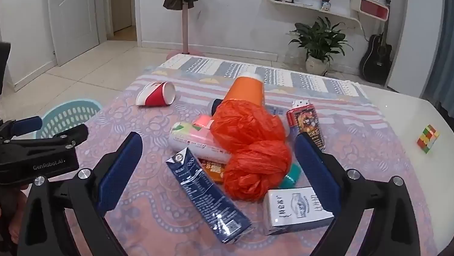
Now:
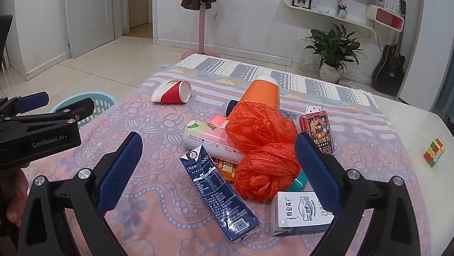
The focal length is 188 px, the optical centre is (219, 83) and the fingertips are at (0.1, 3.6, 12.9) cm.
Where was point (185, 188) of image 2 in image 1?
[175, 192]
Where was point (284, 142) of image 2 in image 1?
[271, 139]
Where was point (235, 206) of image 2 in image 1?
[225, 208]
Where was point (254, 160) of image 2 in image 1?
[242, 160]
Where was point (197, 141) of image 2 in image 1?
[183, 143]
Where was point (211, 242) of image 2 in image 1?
[206, 245]
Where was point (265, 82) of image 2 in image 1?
[249, 79]
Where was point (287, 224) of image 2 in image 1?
[280, 222]
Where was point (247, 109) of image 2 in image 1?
[232, 107]
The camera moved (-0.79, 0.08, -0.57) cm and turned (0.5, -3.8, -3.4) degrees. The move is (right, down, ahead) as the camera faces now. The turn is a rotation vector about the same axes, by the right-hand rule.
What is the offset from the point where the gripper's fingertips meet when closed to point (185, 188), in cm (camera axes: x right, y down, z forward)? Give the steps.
Match in image 1: (175, 192)
Lens distortion: too large to triangulate
Estimated depth ≈ 23.9 cm
Right of the camera ≈ -4.9 cm
Down from the camera ≈ 15.2 cm
Offset = (right, down, depth) − fingertips = (-4.9, 15.2, 23.9) − (0.1, 3.6, 12.9) = (-5.0, 11.6, 11.0) cm
Between the fingers? no
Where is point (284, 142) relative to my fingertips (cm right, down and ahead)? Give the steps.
Match in image 1: (271, 139)
Lens distortion: small
Corrected for the turn = (271, 139) rotated by (-0.5, 3.8, 3.4) degrees = (281, 145)
Parallax in x = 281 − 284 = -3 px, too small to triangulate
Estimated depth ≈ 22.7 cm
Right of the camera ≈ 8.5 cm
Down from the camera ≈ 7.7 cm
Offset = (right, down, depth) − fingertips = (8.5, 7.7, 22.7) − (0.1, 3.6, 12.9) = (8.4, 4.1, 9.8) cm
Between the fingers? no
